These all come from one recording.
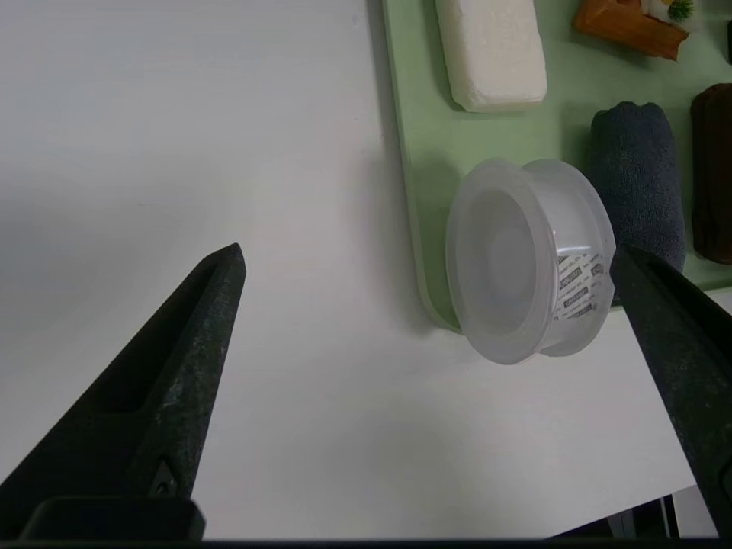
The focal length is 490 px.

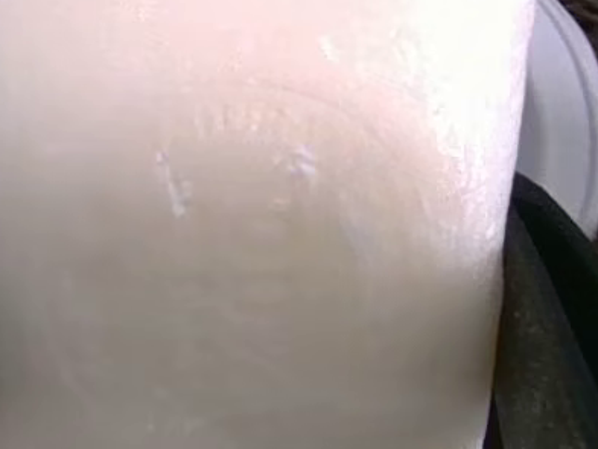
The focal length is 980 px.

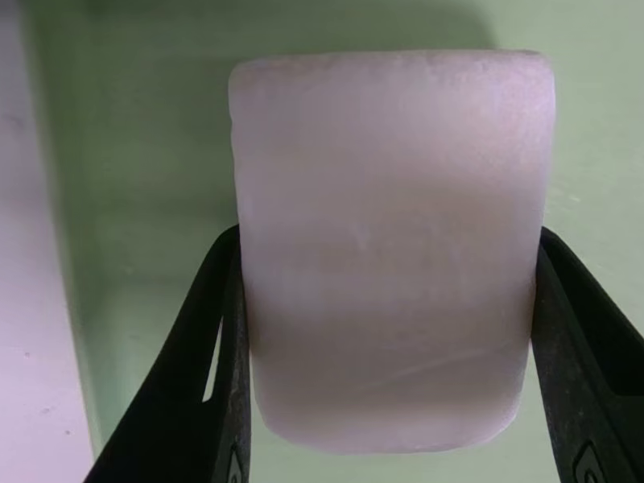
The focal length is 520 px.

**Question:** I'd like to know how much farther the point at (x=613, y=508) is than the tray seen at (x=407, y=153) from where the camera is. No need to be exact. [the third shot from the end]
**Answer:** 48 millimetres

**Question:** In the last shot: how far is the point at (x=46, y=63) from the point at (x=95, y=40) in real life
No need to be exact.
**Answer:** 13 millimetres

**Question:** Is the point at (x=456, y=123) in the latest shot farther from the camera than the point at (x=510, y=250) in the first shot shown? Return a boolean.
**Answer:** false

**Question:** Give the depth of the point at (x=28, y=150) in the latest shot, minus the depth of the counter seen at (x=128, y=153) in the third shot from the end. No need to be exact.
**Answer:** -133 millimetres

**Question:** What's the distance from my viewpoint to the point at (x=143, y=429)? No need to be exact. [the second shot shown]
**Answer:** 99 millimetres

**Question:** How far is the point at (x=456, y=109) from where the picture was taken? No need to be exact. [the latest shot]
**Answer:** 95 millimetres

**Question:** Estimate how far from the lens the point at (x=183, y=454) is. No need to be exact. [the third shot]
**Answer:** 71 millimetres

